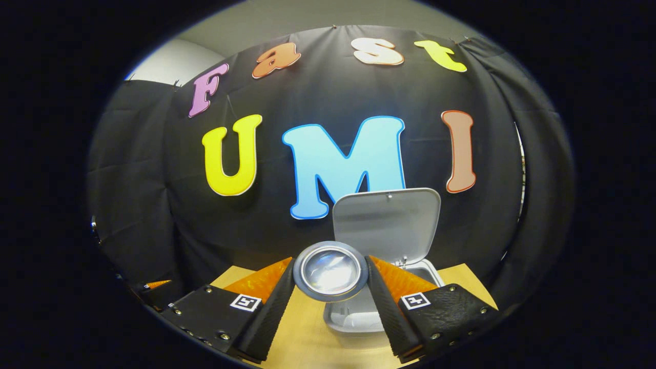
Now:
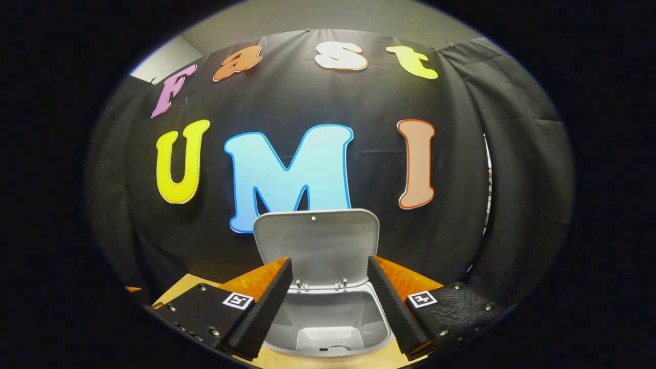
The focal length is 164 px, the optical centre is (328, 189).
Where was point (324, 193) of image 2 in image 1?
[382, 178]
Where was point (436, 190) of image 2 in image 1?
[478, 175]
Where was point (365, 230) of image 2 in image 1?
[428, 208]
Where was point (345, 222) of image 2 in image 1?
[413, 201]
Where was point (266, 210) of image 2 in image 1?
[329, 196]
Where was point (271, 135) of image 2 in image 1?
[328, 126]
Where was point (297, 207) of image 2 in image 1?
[358, 192]
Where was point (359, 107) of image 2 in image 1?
[404, 99]
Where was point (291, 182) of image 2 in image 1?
[352, 168]
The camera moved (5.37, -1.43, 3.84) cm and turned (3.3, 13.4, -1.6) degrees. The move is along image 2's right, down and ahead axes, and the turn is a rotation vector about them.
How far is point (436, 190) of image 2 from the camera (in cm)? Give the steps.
Match in image 1: (478, 175)
Lens distortion: too large to triangulate
Depth ≈ 45.6 cm
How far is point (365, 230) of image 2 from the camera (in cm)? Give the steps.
Match in image 1: (428, 208)
Lens distortion: too large to triangulate
Depth ≈ 23.1 cm
